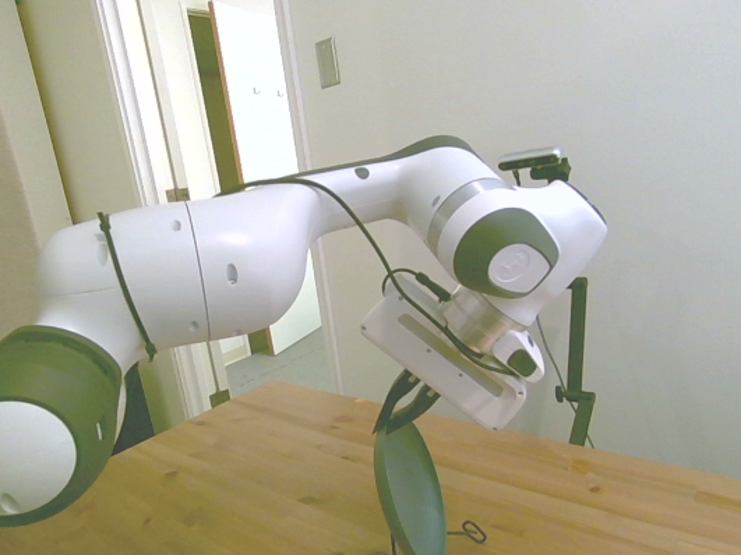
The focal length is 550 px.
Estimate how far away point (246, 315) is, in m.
0.393
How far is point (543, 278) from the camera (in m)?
0.496
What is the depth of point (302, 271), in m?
0.418
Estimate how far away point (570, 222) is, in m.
0.495
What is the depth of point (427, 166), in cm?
51.5
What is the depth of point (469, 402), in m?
0.608
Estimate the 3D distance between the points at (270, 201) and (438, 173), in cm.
17.5
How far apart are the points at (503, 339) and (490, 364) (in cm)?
3.7
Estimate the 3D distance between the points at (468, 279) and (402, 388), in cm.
19.5
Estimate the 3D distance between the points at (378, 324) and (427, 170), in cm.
17.7
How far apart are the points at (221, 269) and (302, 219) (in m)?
0.089
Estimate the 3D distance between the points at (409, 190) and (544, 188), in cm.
12.3
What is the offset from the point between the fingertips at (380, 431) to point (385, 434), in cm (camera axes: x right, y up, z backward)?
0.6, -0.1, 1.3
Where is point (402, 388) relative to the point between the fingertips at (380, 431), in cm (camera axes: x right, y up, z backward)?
2.4, 5.7, 3.7
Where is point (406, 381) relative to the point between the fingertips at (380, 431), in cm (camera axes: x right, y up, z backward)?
2.8, 6.6, 4.2
